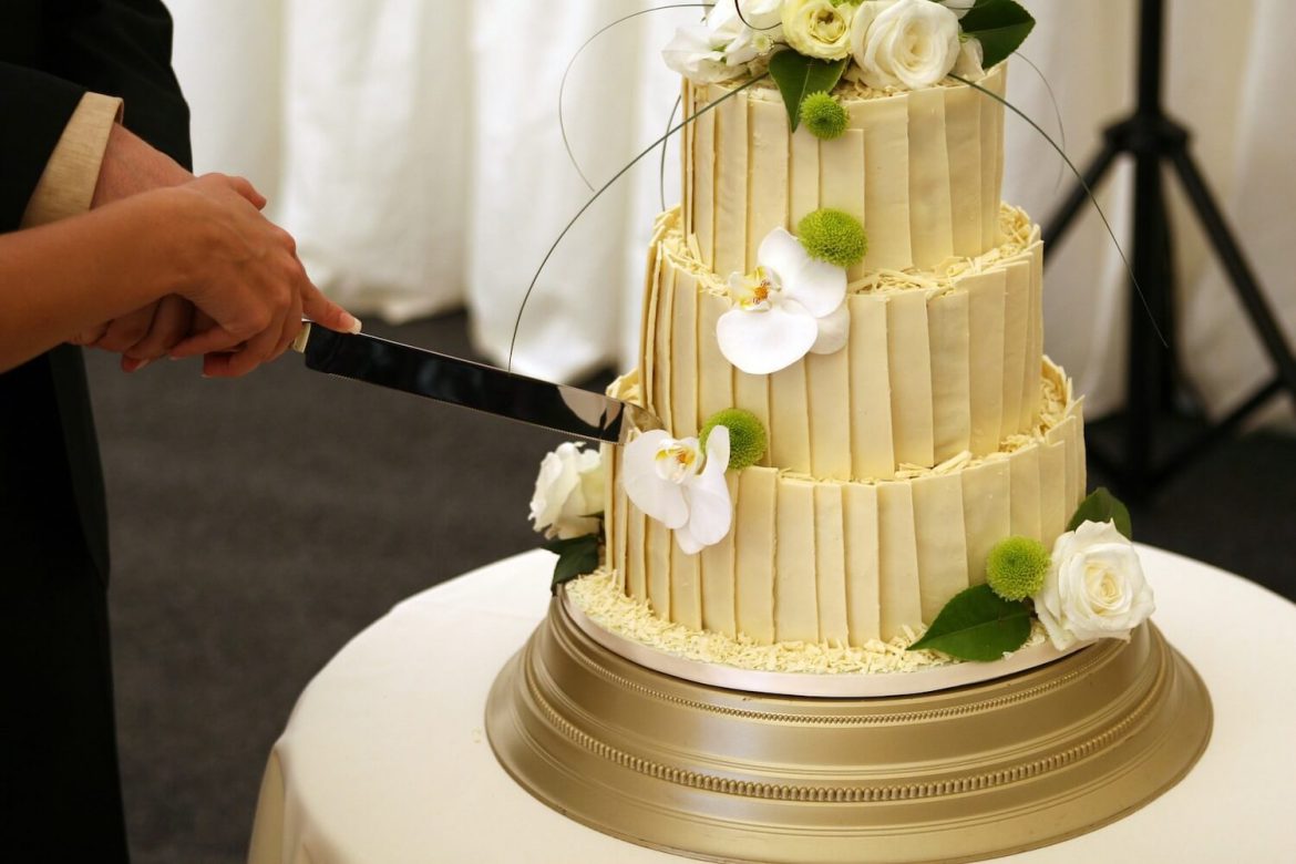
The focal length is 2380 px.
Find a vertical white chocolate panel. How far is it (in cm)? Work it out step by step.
Location: (730, 183)
Edge pixels: (727, 275), (730, 99)
Apparent span = √((730 − 727)² + (275 − 99)²) = 176 px
Real span ≈ 11.1 cm
Depth = focal length × real span ÷ apparent span = 2380 × 11.1 ÷ 176 = 150.1 cm
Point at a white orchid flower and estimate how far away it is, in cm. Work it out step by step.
Location: (783, 308)
Edge pixels: (734, 366), (823, 261)
Apparent span = √((823 − 734)² + (366 − 261)²) = 138 px
Real span ≈ 8.3 cm
Depth = focal length × real span ÷ apparent span = 2380 × 8.3 ÷ 138 = 143.1 cm
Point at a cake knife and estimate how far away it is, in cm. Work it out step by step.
Location: (470, 383)
Edge pixels: (294, 342), (658, 428)
Apparent span = √((658 − 294)² + (428 − 342)²) = 374 px
Real span ≈ 23.3 cm
Depth = focal length × real span ÷ apparent span = 2380 × 23.3 ÷ 374 = 148.3 cm
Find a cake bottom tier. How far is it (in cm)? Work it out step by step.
Location: (854, 540)
Edge pixels: (629, 594), (1083, 481)
Apparent span = √((1083 − 629)² + (594 − 481)²) = 468 px
Real span ≈ 29.6 cm
Depth = focal length × real span ÷ apparent span = 2380 × 29.6 ÷ 468 = 150.5 cm
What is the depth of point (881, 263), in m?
1.48
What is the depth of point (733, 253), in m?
1.51
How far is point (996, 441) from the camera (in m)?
1.53
